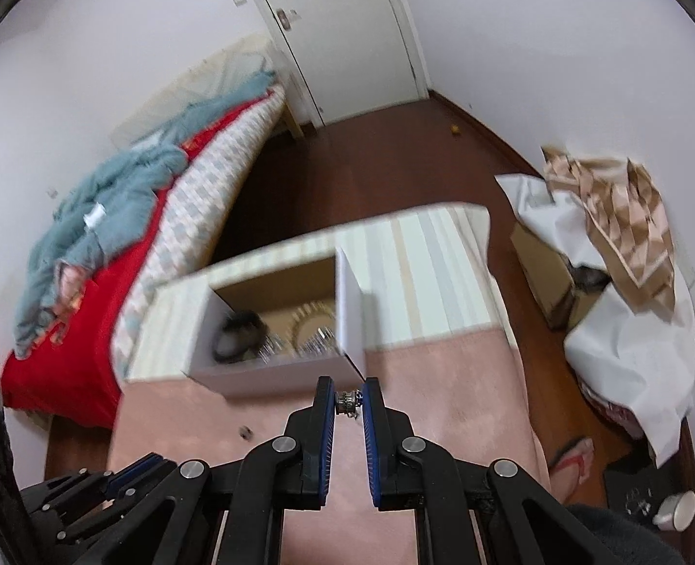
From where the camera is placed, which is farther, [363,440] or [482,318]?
[482,318]

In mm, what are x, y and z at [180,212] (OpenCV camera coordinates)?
(-442, -195, 698)

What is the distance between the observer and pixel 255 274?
0.337 m

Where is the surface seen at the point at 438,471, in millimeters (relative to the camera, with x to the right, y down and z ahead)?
(23, 46, 60)

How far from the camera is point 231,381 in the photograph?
281mm

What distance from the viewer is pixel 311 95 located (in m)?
1.964

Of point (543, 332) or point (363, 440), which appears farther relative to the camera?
point (543, 332)

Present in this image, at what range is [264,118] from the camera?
1294 mm

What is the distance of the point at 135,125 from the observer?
69.50 inches

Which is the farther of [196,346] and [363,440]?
[196,346]

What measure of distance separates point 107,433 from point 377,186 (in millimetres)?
1689

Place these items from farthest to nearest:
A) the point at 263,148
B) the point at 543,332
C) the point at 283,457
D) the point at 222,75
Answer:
the point at 263,148 → the point at 222,75 → the point at 543,332 → the point at 283,457

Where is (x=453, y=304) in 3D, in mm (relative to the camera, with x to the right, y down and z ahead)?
(114, 23, 309)

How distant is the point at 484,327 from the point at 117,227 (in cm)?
86.6

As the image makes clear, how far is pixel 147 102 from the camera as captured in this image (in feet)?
5.428

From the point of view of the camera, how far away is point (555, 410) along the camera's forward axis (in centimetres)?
53.3

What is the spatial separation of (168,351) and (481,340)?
44.5 cm

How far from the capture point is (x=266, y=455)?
0.066 meters

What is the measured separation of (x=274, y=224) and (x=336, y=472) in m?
1.283

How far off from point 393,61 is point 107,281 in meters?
2.246

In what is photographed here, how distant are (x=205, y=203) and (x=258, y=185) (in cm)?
112.0

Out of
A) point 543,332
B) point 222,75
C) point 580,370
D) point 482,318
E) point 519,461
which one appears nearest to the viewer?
point 519,461

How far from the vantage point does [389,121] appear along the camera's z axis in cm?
183.8
